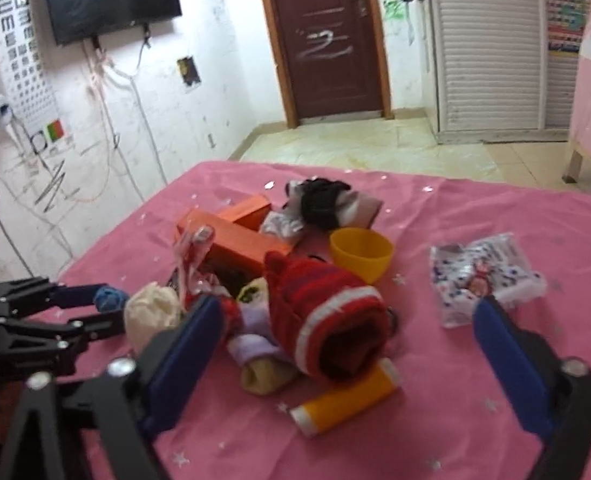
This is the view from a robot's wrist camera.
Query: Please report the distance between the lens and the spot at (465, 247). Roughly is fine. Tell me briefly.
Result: 0.2 m, roughly.
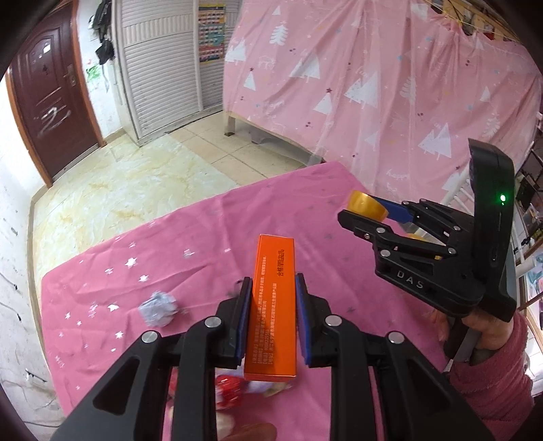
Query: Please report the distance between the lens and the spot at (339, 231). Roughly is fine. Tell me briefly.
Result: 0.3 m, roughly.
